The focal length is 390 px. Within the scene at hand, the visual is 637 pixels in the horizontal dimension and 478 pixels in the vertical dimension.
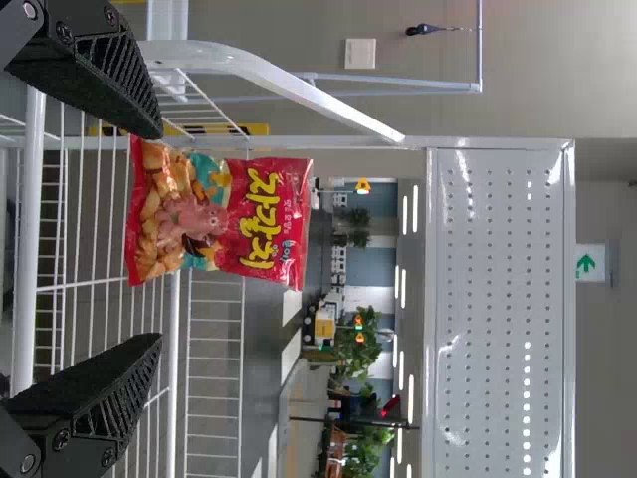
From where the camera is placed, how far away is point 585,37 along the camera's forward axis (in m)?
1.457

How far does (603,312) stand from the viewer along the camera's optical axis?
2.263 m

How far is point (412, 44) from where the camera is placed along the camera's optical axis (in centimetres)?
152.3

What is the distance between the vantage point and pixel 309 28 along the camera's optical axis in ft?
5.163

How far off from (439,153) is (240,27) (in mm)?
1407

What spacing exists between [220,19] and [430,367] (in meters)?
1.639

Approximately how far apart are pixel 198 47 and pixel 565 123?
1.565 metres

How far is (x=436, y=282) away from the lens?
0.514 meters

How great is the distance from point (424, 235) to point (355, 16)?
1356mm

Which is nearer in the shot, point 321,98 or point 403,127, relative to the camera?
point 321,98

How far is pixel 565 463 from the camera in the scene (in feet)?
1.634

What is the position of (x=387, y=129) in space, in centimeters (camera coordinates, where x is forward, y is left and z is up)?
(51.4, -9.2, 13.8)

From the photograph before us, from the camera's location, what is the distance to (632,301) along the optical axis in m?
2.191

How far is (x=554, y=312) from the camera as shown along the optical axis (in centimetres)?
50.2

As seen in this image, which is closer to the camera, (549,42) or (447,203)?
(447,203)

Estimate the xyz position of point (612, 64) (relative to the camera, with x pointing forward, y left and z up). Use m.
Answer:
(1.438, -1.095, 0.636)

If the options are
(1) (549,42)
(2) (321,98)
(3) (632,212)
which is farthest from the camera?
(3) (632,212)
